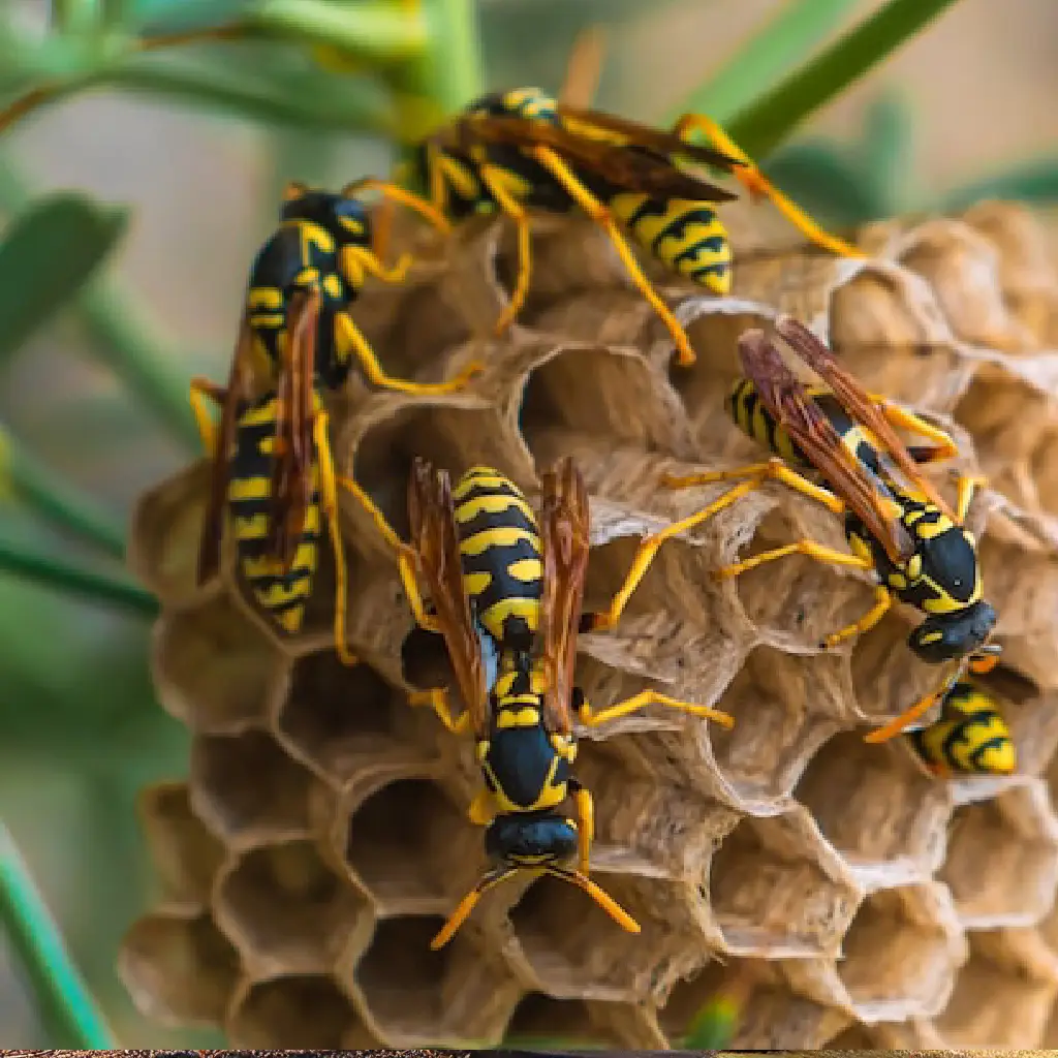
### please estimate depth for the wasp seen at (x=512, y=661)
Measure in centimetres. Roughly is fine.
7

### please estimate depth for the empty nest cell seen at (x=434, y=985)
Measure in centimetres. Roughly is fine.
8

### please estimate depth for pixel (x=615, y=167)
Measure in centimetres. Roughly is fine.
8

